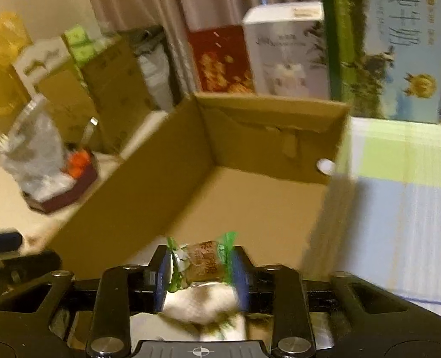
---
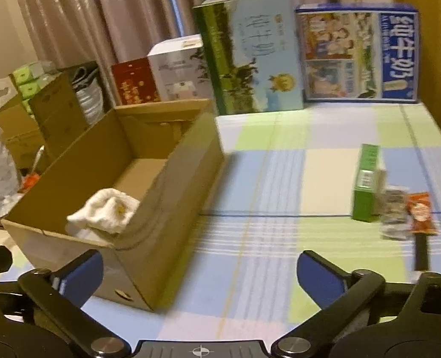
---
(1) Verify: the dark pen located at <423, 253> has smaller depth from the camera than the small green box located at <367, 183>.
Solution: Yes
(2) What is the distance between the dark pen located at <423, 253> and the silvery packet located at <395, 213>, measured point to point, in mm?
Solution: About 72 mm
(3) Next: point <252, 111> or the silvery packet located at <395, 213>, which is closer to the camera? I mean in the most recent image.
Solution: The silvery packet located at <395, 213>
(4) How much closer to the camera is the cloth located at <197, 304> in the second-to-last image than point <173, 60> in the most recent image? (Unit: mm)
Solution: 432 mm
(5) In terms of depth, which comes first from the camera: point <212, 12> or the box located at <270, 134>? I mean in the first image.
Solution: The box located at <270, 134>
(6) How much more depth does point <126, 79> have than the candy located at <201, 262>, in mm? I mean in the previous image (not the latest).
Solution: About 1125 mm
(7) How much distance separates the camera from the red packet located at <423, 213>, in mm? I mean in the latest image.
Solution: About 387 mm
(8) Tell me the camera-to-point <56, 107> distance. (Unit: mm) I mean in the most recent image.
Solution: About 1297 mm
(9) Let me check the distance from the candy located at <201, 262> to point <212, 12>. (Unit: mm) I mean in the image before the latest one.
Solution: About 1548 mm
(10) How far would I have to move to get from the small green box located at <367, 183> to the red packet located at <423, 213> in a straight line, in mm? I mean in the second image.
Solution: About 99 mm
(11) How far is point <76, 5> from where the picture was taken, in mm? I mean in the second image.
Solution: About 1479 mm
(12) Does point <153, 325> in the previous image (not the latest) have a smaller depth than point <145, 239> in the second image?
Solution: Yes
